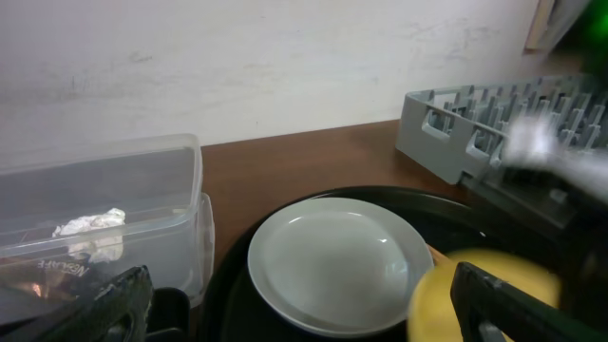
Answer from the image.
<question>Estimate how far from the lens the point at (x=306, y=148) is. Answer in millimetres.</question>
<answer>597 mm, roughly.</answer>
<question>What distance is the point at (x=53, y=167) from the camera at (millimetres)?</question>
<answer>Its depth is about 359 mm.</answer>
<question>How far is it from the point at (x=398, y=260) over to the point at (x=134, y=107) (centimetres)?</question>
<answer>Somewhere around 49.6 cm.</answer>
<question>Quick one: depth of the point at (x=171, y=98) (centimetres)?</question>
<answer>Its depth is about 55.1 cm.</answer>
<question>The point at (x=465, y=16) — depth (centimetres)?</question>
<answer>It's about 67.3 cm away.</answer>
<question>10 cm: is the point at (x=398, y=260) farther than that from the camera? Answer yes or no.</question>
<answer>Yes</answer>
